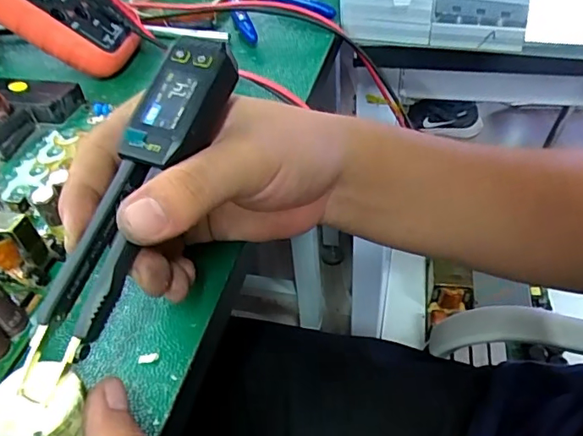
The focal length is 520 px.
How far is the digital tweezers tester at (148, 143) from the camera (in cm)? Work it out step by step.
Edge pixels: (216, 41), (24, 383)
Physical span ≈ 14.5 cm
Span in pixels = √((216 - 24)² + (383 - 41)²) = 392 px
Distance = focal length · physical span / span in pixels = 520 · 14.5 / 392 = 19.2 cm
